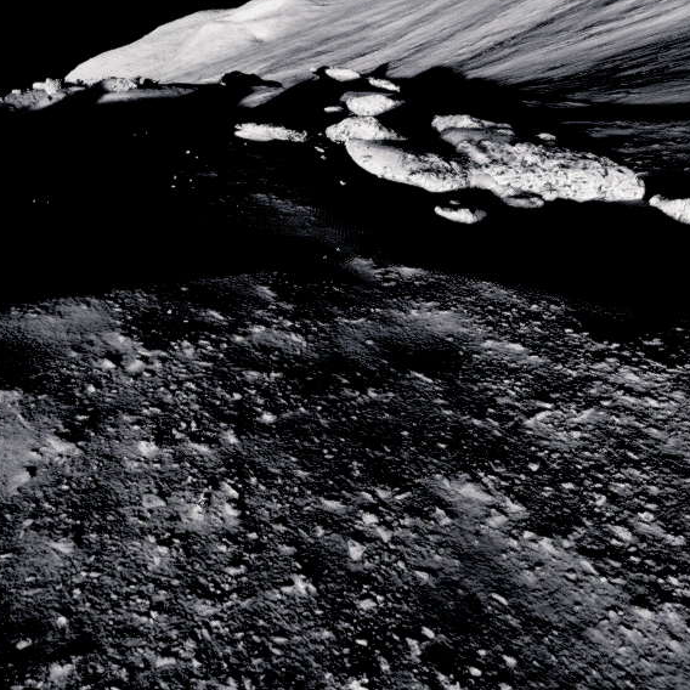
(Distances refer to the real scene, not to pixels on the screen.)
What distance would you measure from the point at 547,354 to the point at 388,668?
1.91 metres

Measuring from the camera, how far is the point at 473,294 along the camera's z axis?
2.92 meters

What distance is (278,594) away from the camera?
1423mm

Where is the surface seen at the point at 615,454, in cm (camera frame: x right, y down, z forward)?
(134, 54, 197)

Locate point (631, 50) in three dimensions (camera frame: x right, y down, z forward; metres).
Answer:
(11.61, -11.99, 16.03)

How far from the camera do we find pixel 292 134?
6.18m

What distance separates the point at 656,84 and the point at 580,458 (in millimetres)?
14801

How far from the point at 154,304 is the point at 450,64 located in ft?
118

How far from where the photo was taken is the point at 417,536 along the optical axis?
1.62 metres

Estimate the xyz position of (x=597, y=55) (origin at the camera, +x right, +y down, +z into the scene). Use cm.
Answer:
(1104, -1272, 1725)

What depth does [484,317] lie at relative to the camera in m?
2.72

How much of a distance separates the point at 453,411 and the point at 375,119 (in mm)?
4553

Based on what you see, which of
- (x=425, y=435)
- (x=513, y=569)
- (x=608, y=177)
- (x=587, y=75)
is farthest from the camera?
(x=587, y=75)

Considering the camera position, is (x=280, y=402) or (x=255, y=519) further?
(x=280, y=402)

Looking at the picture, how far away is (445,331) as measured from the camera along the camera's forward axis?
103 inches

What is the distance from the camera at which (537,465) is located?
1.92 meters

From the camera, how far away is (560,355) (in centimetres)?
246

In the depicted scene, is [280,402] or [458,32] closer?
[280,402]

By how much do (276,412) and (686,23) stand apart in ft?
80.5

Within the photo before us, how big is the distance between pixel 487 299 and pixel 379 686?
235 cm

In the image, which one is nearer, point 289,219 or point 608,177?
point 289,219

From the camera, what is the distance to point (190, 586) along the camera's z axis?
142 centimetres

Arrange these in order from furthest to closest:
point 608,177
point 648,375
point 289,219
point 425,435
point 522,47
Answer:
point 522,47 > point 608,177 > point 289,219 > point 648,375 > point 425,435
